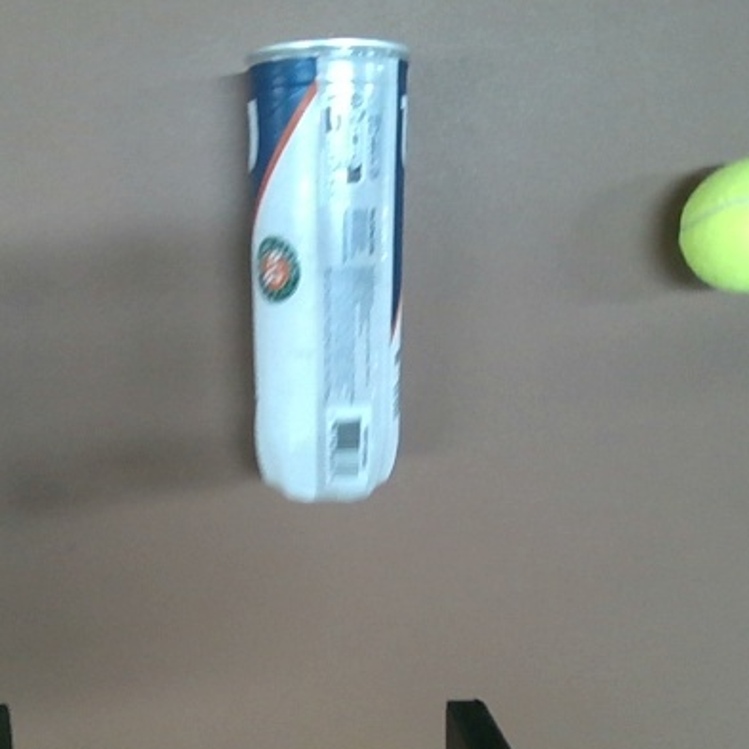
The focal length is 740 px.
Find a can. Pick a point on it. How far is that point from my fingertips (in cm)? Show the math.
Where the fingertips would meet: pixel (230, 713), depth: about 16.4 cm
Can: pixel (326, 98), depth: about 31.3 cm
Forward = object depth - fingertip depth = 31.3 - 16.4 = 14.9 cm
Right of the fingertips: about 3.1 cm
Down from the fingertips: about -20.7 cm
Total distance = sqrt(forward^2 + right^2 + down^2) = sqrt(14.9^2 + 3.1^2 + (-20.7)^2) = 25.7 cm
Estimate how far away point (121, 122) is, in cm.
37.1
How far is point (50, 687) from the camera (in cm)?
47.8
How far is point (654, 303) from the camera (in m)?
0.413
